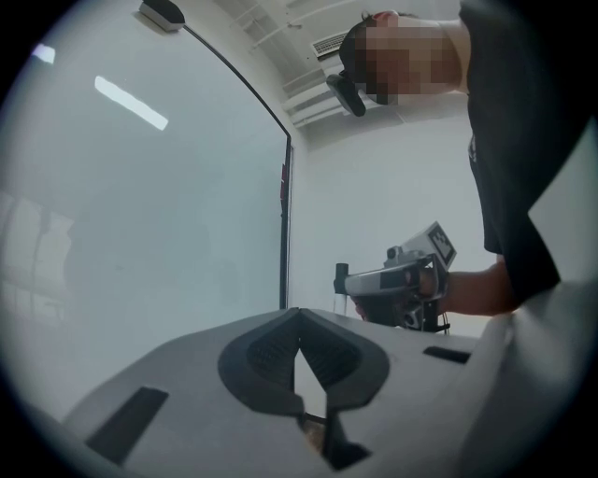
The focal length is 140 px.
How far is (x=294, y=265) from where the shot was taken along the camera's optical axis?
958 mm

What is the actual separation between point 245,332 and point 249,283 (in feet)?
0.590

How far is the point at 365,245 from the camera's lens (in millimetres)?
962

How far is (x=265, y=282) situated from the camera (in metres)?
0.266

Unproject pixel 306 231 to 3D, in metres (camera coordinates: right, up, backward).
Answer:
(0.065, 0.053, -1.185)

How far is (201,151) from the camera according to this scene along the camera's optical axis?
17.2 cm

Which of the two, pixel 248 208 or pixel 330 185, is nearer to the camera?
pixel 248 208

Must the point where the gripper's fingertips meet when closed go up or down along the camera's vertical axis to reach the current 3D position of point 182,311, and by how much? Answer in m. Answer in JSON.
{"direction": "down", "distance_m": 0.033}

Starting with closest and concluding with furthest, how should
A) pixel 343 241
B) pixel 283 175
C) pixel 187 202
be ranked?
pixel 187 202, pixel 283 175, pixel 343 241

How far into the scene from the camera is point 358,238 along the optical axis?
1001mm

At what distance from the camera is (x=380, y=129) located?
3.884 feet

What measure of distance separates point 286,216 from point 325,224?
0.842 meters

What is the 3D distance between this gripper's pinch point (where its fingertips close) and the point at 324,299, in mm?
966

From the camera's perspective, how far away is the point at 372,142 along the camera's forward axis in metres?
1.187

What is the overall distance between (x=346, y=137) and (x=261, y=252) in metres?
1.719

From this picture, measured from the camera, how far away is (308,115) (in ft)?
4.037

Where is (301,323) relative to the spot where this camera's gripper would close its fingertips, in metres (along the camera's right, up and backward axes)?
(-0.006, -0.011, 0.013)

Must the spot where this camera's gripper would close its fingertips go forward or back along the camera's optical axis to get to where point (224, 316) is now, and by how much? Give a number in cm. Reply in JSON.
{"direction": "forward", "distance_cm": 6.6}

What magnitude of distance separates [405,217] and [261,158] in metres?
1.031

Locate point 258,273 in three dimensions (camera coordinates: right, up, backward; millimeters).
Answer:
(-76, -65, -253)

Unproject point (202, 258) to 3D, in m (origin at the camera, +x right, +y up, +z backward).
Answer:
(-0.129, -0.027, -0.165)

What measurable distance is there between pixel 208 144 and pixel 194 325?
10.63 inches

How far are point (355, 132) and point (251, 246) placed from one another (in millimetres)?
1796

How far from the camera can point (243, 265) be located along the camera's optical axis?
0.740 ft

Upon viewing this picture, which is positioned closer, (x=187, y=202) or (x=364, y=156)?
(x=187, y=202)

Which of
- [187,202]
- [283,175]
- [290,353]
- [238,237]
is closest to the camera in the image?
[290,353]

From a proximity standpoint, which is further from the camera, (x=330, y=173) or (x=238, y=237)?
(x=330, y=173)
